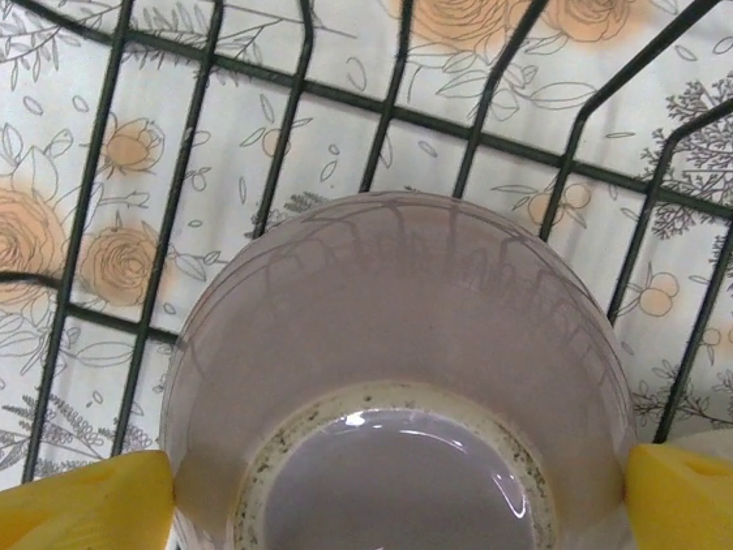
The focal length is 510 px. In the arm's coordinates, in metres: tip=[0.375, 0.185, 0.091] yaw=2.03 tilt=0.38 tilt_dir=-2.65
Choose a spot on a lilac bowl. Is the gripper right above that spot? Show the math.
Lilac bowl: at (402, 344)
Where the gripper would land: (398, 472)
Gap right in the image: about 0.001 m
Gap up in the image: about 0.025 m
Image right, in the arm's axes = (cos(yaw), sin(yaw)) = (cos(2.03), sin(2.03)) = (-0.443, 0.896)
Image up, in the arm's axes = (-sin(yaw), cos(yaw)) = (-0.896, -0.443)
Move = gap right * image right + gap up * image up = 0.001 * (-0.443, 0.896) + 0.025 * (-0.896, -0.443) = (-0.023, -0.010) m
New position = tip + move = (0.375, 0.185) + (-0.023, -0.010) = (0.352, 0.175) m
Length of the move = sqrt((-0.023)^2 + (-0.010)^2) = 0.025 m
Lined up (within 0.02 m)? 0.025 >= 0.02, so no
